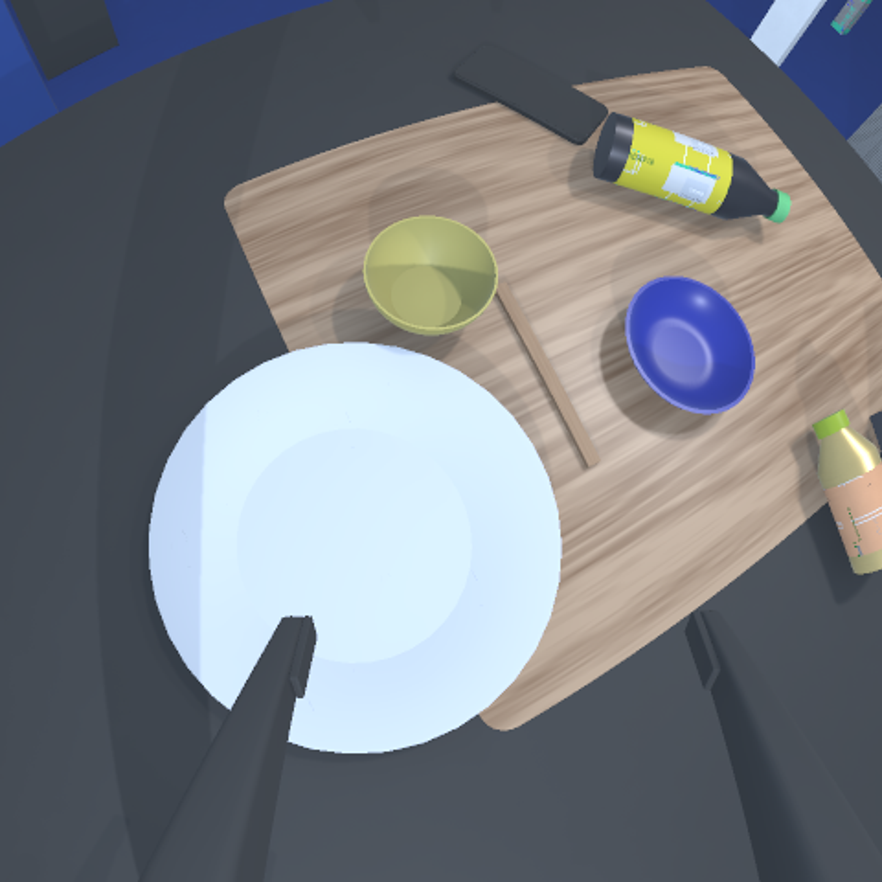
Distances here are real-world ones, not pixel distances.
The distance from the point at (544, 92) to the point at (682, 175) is 15.8 centimetres.
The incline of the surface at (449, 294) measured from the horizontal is 0°.
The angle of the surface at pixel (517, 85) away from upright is 90°.
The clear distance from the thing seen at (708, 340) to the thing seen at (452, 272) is 9.6 centimetres.
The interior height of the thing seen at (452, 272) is 3.5 centimetres.
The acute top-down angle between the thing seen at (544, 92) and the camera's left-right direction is 33°.
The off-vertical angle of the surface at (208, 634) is 76°.
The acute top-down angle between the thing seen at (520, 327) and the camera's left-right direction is 65°.
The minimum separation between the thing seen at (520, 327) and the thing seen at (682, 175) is 13.2 centimetres.
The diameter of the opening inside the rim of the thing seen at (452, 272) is 8.5 centimetres.
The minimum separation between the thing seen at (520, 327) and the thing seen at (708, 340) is 5.2 centimetres.
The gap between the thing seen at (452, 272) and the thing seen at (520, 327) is 1.7 centimetres.
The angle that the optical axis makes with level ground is 74°.
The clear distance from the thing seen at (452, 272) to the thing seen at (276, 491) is 1.2 centimetres.
